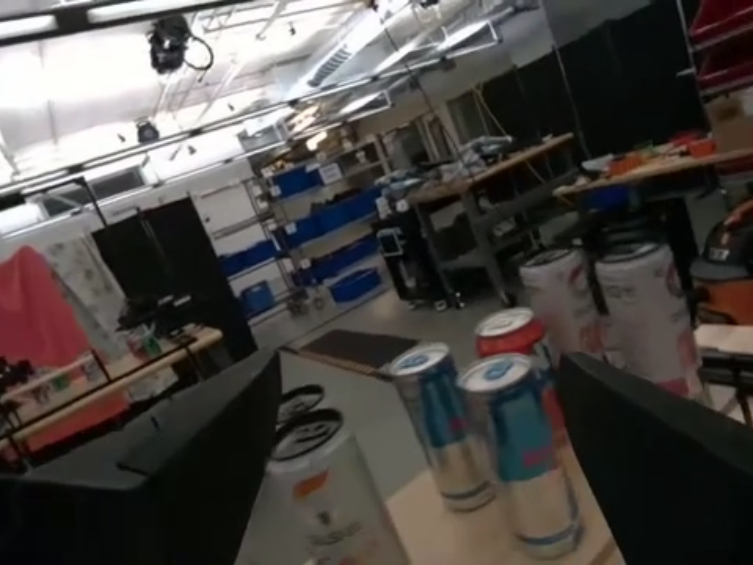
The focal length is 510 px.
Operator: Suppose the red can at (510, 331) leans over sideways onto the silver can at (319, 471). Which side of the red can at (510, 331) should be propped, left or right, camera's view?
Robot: Left.
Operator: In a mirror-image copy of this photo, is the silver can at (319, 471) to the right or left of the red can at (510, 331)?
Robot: Right.
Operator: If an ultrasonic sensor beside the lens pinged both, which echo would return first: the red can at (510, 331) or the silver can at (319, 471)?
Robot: The silver can.
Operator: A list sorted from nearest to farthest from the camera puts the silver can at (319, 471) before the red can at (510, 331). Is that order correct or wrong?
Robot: Correct.
